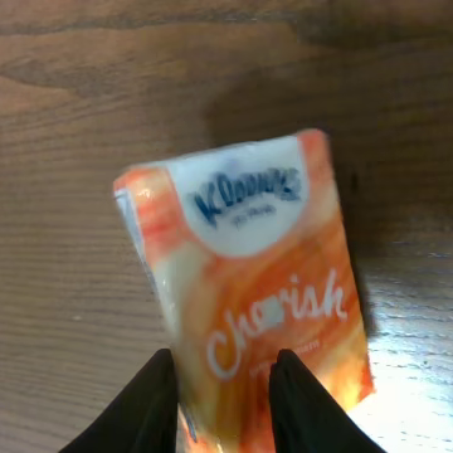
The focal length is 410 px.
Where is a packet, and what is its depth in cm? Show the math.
Location: (232, 213)
Edges: (217, 150), (267, 394)
Size in the image = sqrt((267 - 217)^2 + (394 - 150)^2) = 249 px
Actual size ≈ 5.7 cm
Depth = focal length * actual size / size in the image = 410 * 5.7 / 249 = 9.4 cm
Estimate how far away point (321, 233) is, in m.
0.103
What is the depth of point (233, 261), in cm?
9.0
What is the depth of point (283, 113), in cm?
12.1
